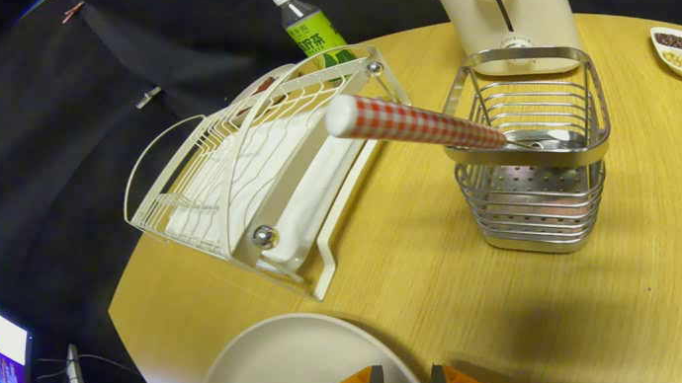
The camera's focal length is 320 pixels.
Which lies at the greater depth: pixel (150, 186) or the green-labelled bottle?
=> pixel (150, 186)
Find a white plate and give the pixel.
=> (280, 379)
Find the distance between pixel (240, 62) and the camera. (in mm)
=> 853
